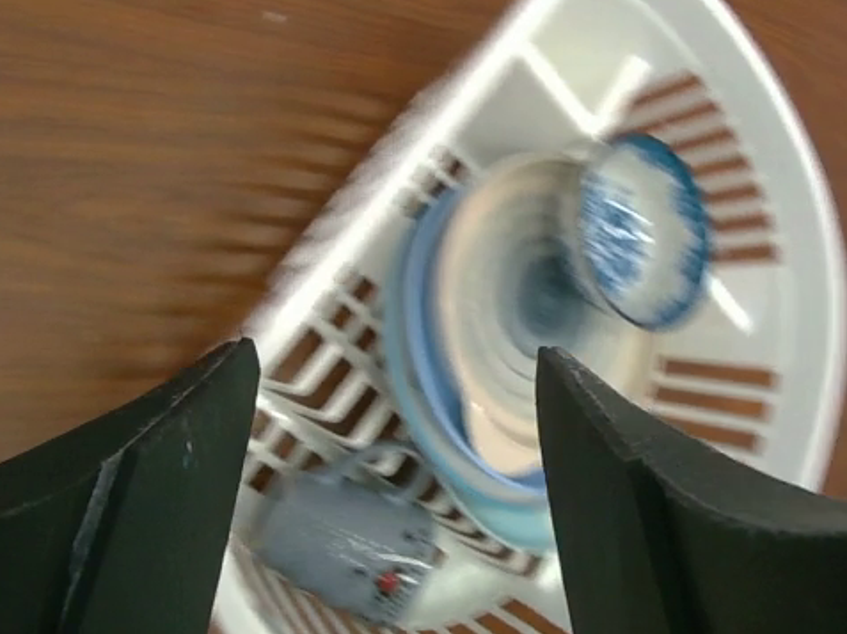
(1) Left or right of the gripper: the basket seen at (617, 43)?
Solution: It's right for the basket seen at (617, 43).
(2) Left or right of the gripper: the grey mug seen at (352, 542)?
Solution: It's left for the grey mug seen at (352, 542).
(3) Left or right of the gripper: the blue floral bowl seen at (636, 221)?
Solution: It's right for the blue floral bowl seen at (636, 221).
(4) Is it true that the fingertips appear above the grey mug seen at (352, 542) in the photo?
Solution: Yes.
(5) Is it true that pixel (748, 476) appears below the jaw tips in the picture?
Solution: Yes.
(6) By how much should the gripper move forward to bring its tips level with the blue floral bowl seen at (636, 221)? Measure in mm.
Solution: 242 millimeters along the approach axis.
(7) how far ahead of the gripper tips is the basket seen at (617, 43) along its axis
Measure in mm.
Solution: Around 298 millimeters to go.
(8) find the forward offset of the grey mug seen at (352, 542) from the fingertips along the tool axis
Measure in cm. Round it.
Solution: Around 4 centimeters to go.
